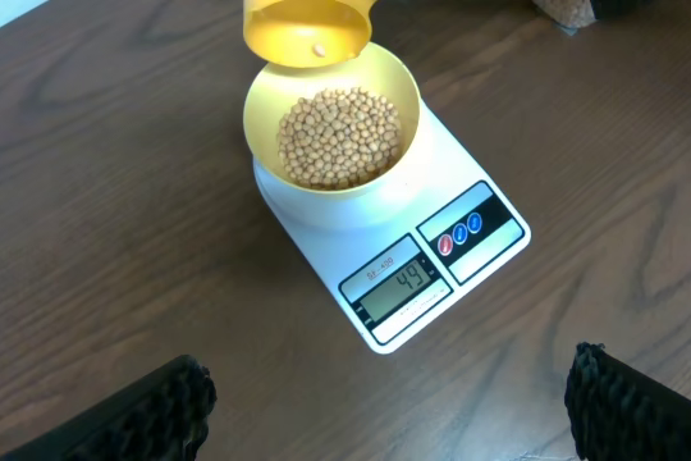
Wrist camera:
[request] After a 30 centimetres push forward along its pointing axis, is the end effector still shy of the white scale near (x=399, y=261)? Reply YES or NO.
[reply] NO
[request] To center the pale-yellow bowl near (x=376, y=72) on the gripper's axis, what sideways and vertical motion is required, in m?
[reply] It's 0.009 metres to the left and 0.042 metres up in the gripper's frame.
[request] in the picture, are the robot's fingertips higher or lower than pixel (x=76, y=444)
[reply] In the picture, the robot's fingertips appear higher than pixel (x=76, y=444).
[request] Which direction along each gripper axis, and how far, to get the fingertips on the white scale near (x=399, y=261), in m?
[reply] Measured from the fingertips in the gripper frame, the white scale near (x=399, y=261) lies 0.008 metres to the right, 0.085 metres down and 0.198 metres forward.
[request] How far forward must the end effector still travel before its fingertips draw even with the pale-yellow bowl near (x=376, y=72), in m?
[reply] 0.257 metres or so.
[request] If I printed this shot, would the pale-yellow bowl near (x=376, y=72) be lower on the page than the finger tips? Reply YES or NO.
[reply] NO.
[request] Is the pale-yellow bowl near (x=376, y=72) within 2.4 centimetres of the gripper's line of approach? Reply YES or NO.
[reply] NO
